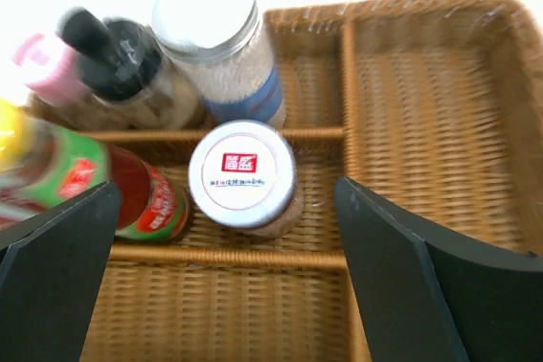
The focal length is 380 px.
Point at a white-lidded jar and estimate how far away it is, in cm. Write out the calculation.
Location: (243, 175)
Edge pixels: (205, 214), (282, 137)
Apparent size = √((282 - 205)² + (214 - 137)²) = 109 px
Physical size ≈ 6.2 cm
Depth = focal length × physical size / apparent size = 380 × 6.2 / 109 = 21.6 cm
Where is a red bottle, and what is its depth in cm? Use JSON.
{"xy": [63, 175], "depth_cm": 17.7}
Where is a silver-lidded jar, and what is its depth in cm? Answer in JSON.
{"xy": [217, 51], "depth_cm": 19.2}
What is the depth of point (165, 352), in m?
0.278
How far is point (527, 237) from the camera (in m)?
0.240
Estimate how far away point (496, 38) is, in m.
0.271
